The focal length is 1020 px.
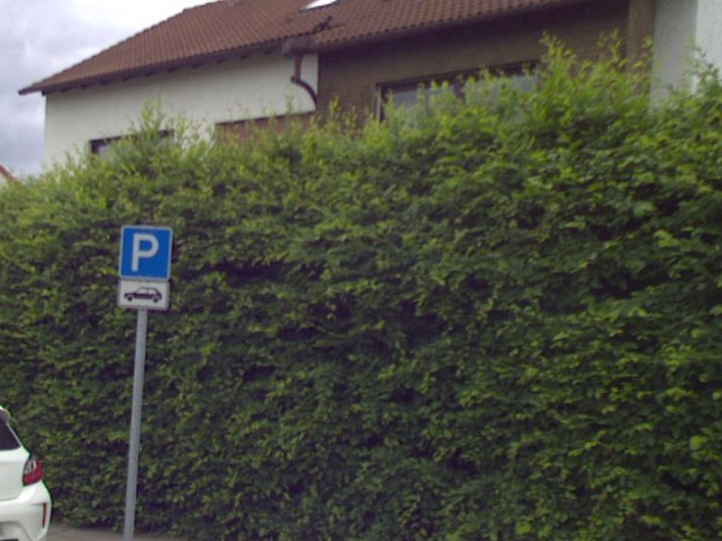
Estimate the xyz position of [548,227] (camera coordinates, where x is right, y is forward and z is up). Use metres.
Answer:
(1.46, 8.75, 0.33)

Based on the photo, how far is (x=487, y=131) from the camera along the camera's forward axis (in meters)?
9.42

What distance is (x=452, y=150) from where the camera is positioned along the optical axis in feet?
30.6

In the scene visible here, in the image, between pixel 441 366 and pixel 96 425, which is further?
pixel 96 425

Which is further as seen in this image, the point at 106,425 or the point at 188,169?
the point at 188,169

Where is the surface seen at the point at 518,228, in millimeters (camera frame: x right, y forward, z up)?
(1216, 8704, 315)

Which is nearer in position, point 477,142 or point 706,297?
point 706,297

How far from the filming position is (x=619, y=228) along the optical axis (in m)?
8.41

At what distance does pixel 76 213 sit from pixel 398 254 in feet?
12.5

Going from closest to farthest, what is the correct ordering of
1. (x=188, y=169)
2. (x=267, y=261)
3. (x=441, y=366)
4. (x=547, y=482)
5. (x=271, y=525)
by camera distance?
(x=547, y=482) < (x=441, y=366) < (x=271, y=525) < (x=267, y=261) < (x=188, y=169)

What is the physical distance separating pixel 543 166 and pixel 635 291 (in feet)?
3.98

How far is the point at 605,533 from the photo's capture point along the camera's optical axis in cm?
772

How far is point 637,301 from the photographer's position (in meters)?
8.52

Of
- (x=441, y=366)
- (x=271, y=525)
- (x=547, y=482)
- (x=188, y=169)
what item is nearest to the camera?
(x=547, y=482)

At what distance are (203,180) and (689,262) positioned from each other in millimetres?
4502

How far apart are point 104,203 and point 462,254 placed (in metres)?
4.04

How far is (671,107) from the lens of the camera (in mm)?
9453

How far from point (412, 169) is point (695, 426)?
3461 millimetres

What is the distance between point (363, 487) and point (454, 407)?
0.97 meters

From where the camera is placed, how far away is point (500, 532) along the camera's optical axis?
26.3ft

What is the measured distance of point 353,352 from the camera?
9.14 meters

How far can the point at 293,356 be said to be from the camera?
9255 millimetres

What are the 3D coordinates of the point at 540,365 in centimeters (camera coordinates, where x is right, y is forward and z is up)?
(134, 827, -73)
